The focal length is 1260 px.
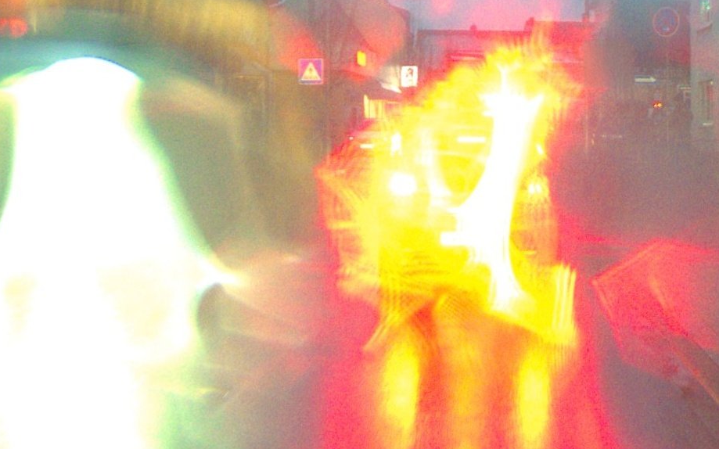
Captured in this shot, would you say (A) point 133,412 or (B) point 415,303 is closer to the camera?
(A) point 133,412

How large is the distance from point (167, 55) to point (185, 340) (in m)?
38.2

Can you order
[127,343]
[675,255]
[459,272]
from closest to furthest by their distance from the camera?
[127,343], [459,272], [675,255]

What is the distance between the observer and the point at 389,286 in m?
11.2

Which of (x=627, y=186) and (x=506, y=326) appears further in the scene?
(x=627, y=186)

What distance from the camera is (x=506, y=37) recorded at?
32.4m

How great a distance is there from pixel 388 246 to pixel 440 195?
2.09ft

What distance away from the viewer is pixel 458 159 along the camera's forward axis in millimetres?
11086

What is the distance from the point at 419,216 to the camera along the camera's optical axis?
36.7 ft

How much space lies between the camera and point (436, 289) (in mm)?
11110

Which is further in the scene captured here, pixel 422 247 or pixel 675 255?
pixel 675 255

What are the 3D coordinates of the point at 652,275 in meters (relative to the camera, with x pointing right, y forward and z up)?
(2.83, 12.20, -0.47)

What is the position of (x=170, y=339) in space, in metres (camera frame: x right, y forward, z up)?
(-1.29, 8.81, -0.74)

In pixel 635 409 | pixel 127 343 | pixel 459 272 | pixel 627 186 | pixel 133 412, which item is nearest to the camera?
pixel 133 412

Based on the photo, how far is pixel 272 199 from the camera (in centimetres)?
3971

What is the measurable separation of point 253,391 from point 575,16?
26.2 metres

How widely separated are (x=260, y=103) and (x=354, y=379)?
4064cm

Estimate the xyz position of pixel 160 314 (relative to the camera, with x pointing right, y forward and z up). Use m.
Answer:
(-1.53, 9.94, -0.65)

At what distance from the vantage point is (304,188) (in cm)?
3977

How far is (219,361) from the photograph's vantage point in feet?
26.6

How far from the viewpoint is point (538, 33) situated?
32.2 metres

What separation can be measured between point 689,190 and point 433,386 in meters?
17.2

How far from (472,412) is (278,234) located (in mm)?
28703
